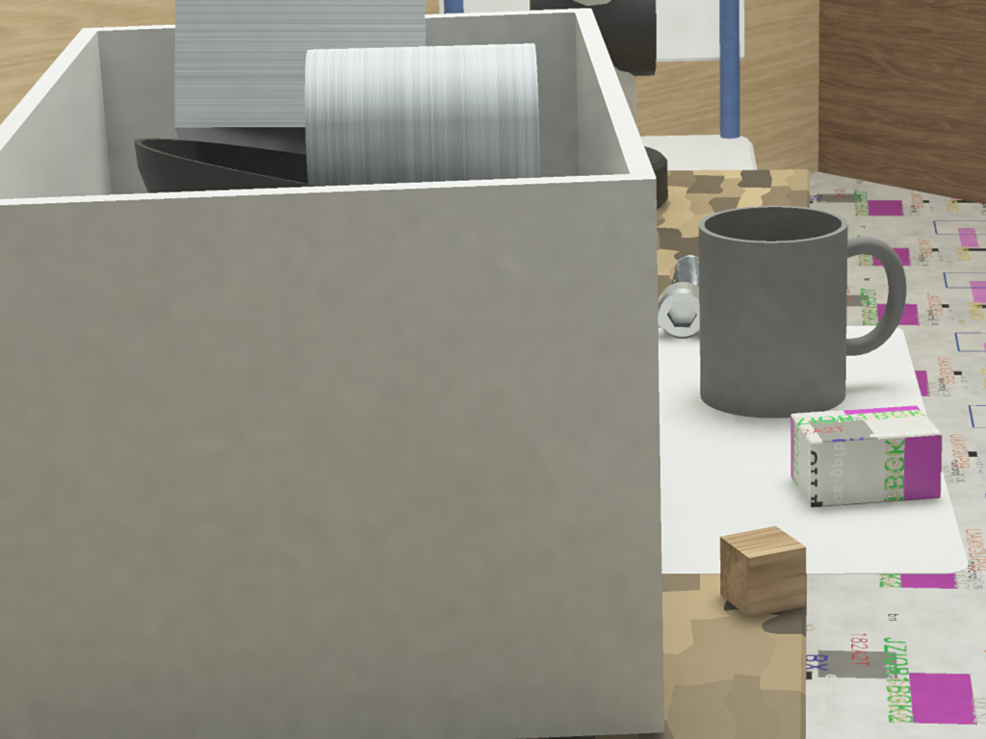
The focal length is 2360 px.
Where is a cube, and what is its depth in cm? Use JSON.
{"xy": [763, 571], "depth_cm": 101.1}
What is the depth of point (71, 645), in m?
0.898
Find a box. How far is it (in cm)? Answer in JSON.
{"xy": [866, 456], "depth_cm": 112.9}
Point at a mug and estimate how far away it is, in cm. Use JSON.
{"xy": [422, 114], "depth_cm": 97.2}
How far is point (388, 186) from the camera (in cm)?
85.1
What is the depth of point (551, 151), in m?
1.222
